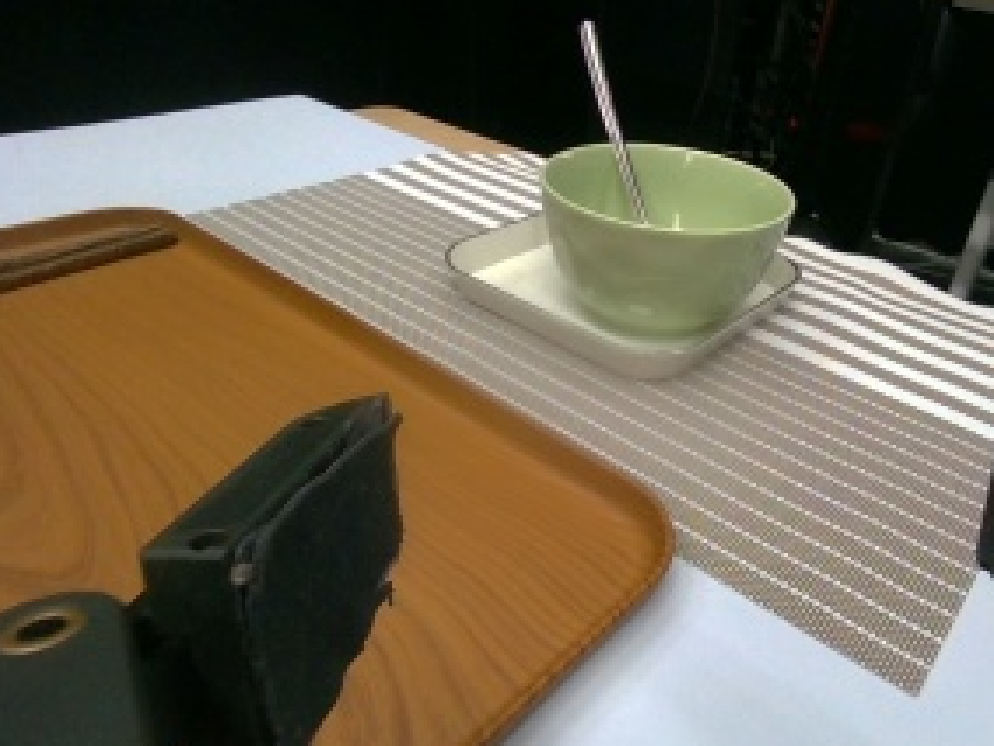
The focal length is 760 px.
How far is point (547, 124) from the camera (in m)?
1.81
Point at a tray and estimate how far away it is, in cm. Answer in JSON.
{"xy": [82, 394], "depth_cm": 29.1}
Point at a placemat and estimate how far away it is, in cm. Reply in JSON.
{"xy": [810, 450], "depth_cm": 30.8}
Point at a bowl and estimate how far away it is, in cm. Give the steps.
Pixel: (659, 274)
Edges: (551, 238), (778, 238)
Size in pixels = 778 - 551 = 227 px
Physical size ≈ 10.1 cm
Depth = focal length · physical size / size in pixels = 760 · 10.1 / 227 = 33.8 cm
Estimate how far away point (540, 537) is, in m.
0.25
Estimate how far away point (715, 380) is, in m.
0.34
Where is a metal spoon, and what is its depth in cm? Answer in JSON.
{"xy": [628, 169], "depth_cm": 39.7}
